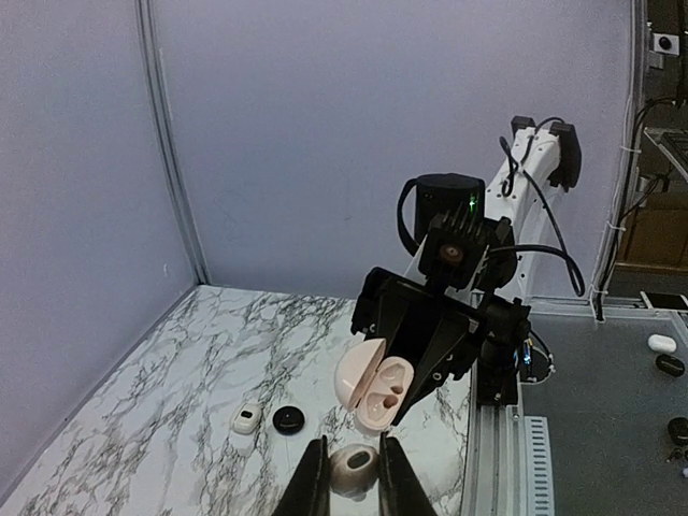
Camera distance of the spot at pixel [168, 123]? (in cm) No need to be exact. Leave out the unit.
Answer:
78
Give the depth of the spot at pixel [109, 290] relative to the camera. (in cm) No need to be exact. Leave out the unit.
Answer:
68
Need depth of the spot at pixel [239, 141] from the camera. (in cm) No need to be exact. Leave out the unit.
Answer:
77
